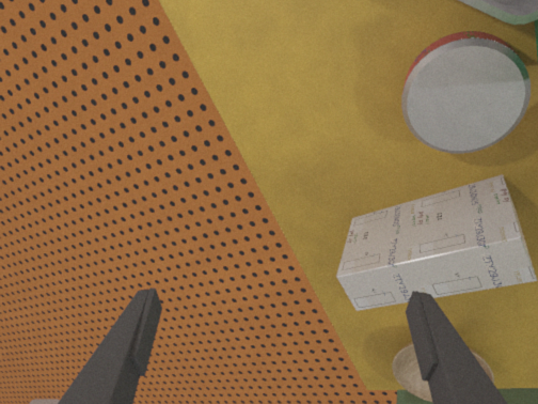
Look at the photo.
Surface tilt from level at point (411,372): 46°
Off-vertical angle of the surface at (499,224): 0°
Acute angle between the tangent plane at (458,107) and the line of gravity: 90°
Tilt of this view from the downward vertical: 38°
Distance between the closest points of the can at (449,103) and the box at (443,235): 4 cm
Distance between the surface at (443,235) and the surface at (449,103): 10 cm
